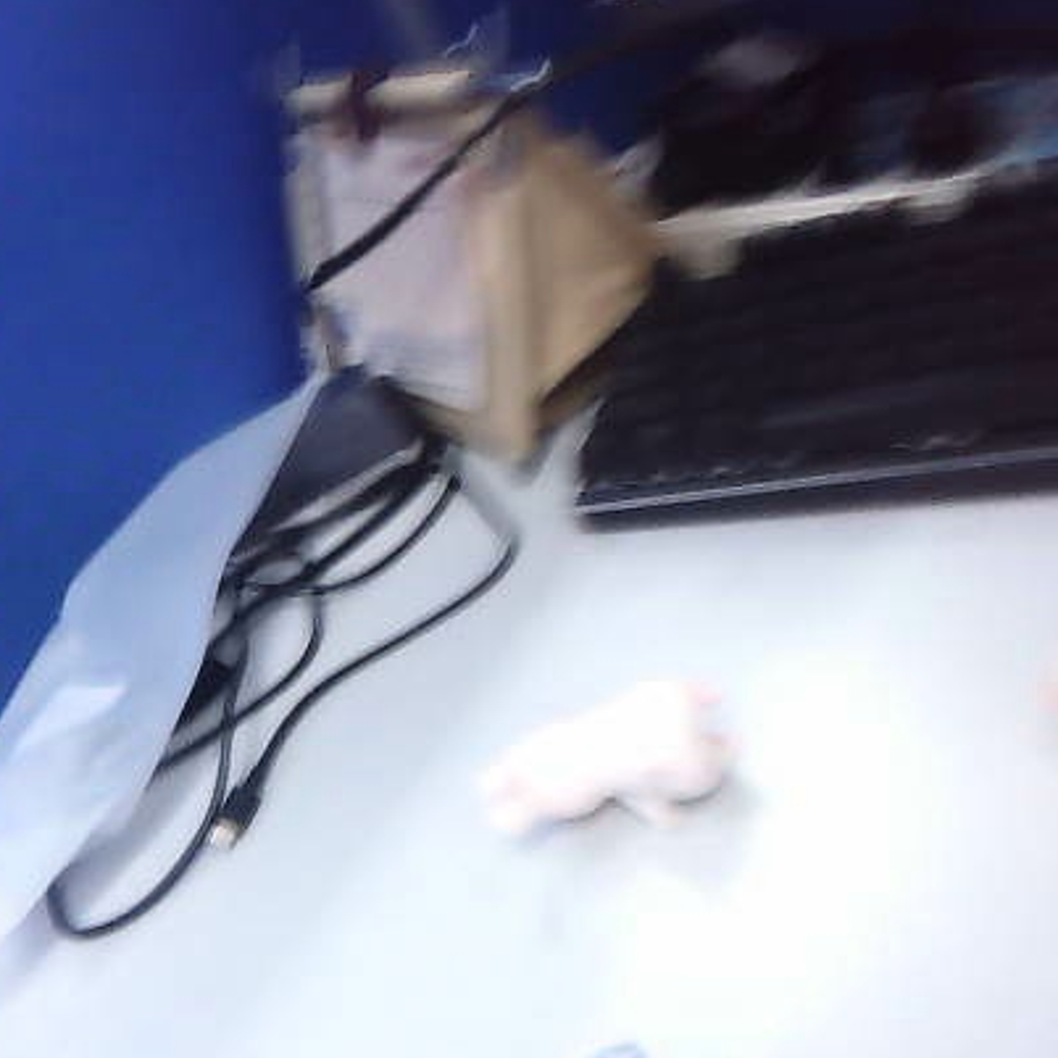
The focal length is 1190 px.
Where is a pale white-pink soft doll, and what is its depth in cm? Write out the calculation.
Location: (643, 751)
Edges: (495, 824), (711, 728)
Size in pixels = sqrt((711 - 495)^2 + (824 - 728)^2) = 236 px
Real size ≈ 7.3 cm
Depth = focal length * real size / size in pixels = 1190 * 7.3 / 236 = 36.8 cm
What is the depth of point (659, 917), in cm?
32.0
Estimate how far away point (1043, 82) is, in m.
0.47
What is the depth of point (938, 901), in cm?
28.9
